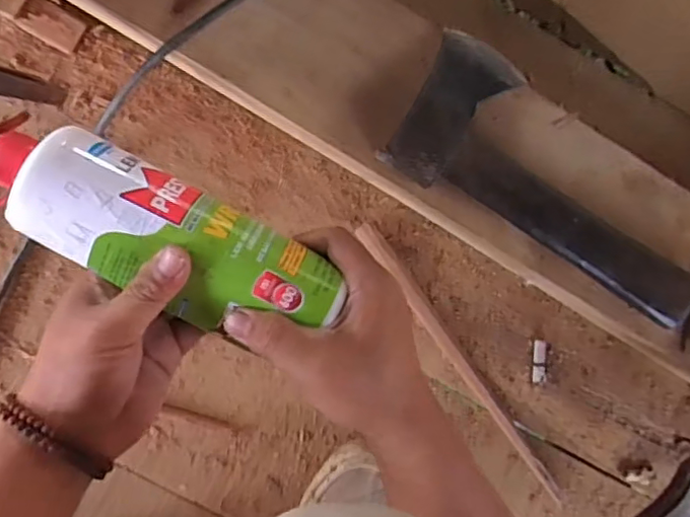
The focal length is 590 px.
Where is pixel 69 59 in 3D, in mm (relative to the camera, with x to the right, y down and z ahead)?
(-233, -169, 499)

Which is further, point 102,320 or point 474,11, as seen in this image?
point 474,11

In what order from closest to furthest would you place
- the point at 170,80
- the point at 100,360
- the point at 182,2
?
the point at 100,360, the point at 182,2, the point at 170,80

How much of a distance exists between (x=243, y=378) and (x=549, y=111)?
34.1cm

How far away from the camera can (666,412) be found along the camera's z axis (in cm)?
55.3

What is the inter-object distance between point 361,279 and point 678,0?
49.3 cm

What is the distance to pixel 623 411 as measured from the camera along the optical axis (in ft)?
1.807

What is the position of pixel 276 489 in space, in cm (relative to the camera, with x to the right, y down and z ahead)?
(-5.9, 20.1, 52.6)

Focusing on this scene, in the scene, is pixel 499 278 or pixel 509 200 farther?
pixel 499 278

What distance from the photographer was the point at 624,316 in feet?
1.513

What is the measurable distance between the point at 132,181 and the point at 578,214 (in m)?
0.311

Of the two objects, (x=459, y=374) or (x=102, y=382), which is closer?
(x=102, y=382)

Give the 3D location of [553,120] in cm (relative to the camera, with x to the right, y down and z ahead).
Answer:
(16.3, -10.8, 45.2)

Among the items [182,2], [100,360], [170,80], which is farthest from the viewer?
[170,80]

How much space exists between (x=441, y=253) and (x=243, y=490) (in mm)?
270

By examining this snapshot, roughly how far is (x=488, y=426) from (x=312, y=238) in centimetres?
28.8

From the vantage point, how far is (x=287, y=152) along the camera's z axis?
0.521m

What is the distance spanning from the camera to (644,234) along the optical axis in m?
0.460

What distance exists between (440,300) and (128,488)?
0.312 metres

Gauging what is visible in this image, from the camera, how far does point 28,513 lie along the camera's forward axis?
0.976 ft

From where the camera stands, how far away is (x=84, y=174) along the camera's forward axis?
1.006ft

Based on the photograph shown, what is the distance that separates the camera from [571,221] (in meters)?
0.436

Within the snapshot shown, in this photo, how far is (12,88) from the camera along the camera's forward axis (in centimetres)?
35.4
